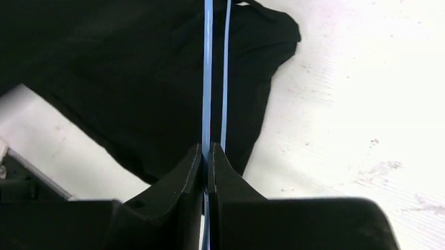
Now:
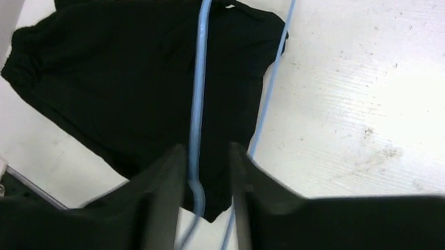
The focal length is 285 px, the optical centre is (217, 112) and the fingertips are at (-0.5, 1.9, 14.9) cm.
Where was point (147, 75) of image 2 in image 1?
[154, 69]
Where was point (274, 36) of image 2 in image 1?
[285, 39]
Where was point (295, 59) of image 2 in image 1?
[305, 62]
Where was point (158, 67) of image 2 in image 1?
[165, 62]
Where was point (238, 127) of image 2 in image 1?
[245, 128]
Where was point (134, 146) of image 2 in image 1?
[138, 141]
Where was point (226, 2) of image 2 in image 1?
out of view
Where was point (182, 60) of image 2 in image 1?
[190, 57]
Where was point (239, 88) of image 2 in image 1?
[247, 90]
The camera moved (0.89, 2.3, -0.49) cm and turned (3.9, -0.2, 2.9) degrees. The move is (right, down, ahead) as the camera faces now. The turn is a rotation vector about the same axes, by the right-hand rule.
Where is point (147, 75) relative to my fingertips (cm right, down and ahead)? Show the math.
Match in image 1: (154, 69)
Lens distortion: small
Without the rotation = (154, 69) rotated by (-3.9, 0.2, -2.9) degrees = (154, 92)
Disparity in y = 92 - 75 = 17 px
Pixels from centre = 92 - 112 = -20 px
Depth = (focal length × move down - pixels from centre × move ahead) / disparity = (285 × 2.3 - (-20) × (-0.49)) / 17 = (655.5 - 9.8) / 17 = 645.7 / 17 = 38.0 cm
Right of the camera = (x - centre x) × depth / focal length = (147 - 217) × 38.0 / 285 = -9.3 cm
Down from the camera = (y - centre y) × depth / focal length = (75 - 112) × 38.0 / 285 = -4.9 cm
Offset = (right, down, depth) - fingertips = (-9.3, -4.9, 38.0) - (-0.5, 1.9, 14.9) = (-8.8, -6.8, 23.1) cm
Between the fingers? no
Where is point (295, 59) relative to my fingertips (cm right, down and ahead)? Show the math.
Match in image 1: (305, 62)
Lens distortion: small
Without the rotation = (305, 62) rotated by (-3.9, 0.2, -2.9) degrees = (303, 77)
Disparity in y = 77 - 59 = 18 px
Pixels from centre = 77 - 112 = -35 px
Depth = (focal length × move down - pixels from centre × move ahead) / disparity = (285 × 2.3 - (-35) × (-0.49)) / 18 = (655.5 - 17.15) / 18 = 638.35 / 18 = 35.5 cm
Right of the camera = (x - centre x) × depth / focal length = (295 - 217) × 35.5 / 285 = 9.7 cm
Down from the camera = (y - centre y) × depth / focal length = (59 - 112) × 35.5 / 285 = -6.6 cm
Offset = (right, down, depth) - fingertips = (9.7, -6.6, 35.5) - (-0.5, 1.9, 14.9) = (10.2, -8.5, 20.6) cm
Between the fingers? no
